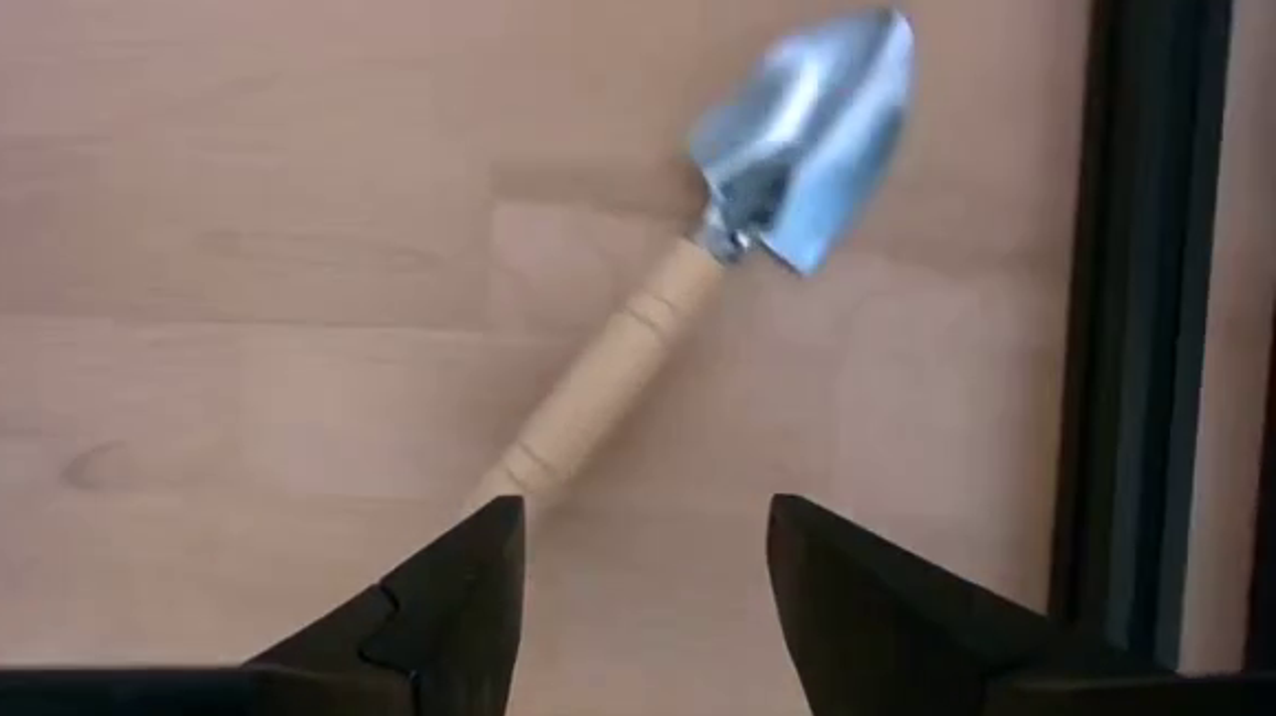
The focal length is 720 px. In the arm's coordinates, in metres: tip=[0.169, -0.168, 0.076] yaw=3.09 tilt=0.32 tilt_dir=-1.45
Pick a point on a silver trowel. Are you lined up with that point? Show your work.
Silver trowel: pixel (803, 135)
Spot straight below the gripper: (631, 456)
Offset right in the picture ~ 0.044 m
Offset up in the picture ~ 0.084 m
Picture right, in the arm's axes = (cos(yaw), sin(yaw)) = (cos(3.09), sin(3.09)) = (-0.999, 0.052)
Picture up, in the arm's axes = (-sin(yaw), cos(yaw)) = (-0.052, -0.999)
Move = offset right * picture right + offset up * picture up = 0.044 * (-0.999, 0.052) + 0.084 * (-0.052, -0.999) = (-0.048, -0.082) m
New position = tip + move = (0.169, -0.168) + (-0.048, -0.082) = (0.121, -0.250) m
Length of the move = sqrt((-0.048)**2 + (-0.082)**2) = 0.095 m
Lined up (within 0.02 m)? 0.095 >= 0.02, so no
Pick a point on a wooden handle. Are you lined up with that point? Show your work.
Wooden handle: pixel (604, 397)
Spot straight below the gripper: (631, 456)
Offset right in the picture ~ -0.007 m
Offset up in the picture ~ 0.017 m
Picture right, in the arm's axes = (cos(yaw), sin(yaw)) = (cos(3.09), sin(3.09)) = (-0.999, 0.052)
Picture up, in the arm's axes = (-sin(yaw), cos(yaw)) = (-0.052, -0.999)
Move = offset right * picture right + offset up * picture up = -0.007 * (-0.999, 0.052) + 0.017 * (-0.052, -0.999) = (0.006, -0.017) m
New position = tip + move = (0.169, -0.168) + (0.006, -0.017) = (0.175, -0.185) m
Length of the move = sqrt(0.006**2 + (-0.017)**2) = 0.018 m
Lined up (within 0.02 m)? 0.018 < 0.02, so yes
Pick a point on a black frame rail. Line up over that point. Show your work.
Black frame rail: pixel (1133, 331)
Spot straight below the gripper: (631, 456)
Offset right in the picture ~ 0.127 m
Offset up in the picture ~ 0.034 m
Picture right, in the arm's axes = (cos(yaw), sin(yaw)) = (cos(3.09), sin(3.09)) = (-0.999, 0.052)
Picture up, in the arm's axes = (-sin(yaw), cos(yaw)) = (-0.052, -0.999)
Move = offset right * picture right + offset up * picture up = 0.127 * (-0.999, 0.052) + 0.034 * (-0.052, -0.999) = (-0.129, -0.027) m
New position = tip + move = (0.169, -0.168) + (-0.129, -0.027) = (0.040, -0.195) m
Length of the move = sqrt((-0.129)**2 + (-0.027)**2) = 0.132 m
Lined up before the move (within 0.02 m)? 0.132 >= 0.02, so no
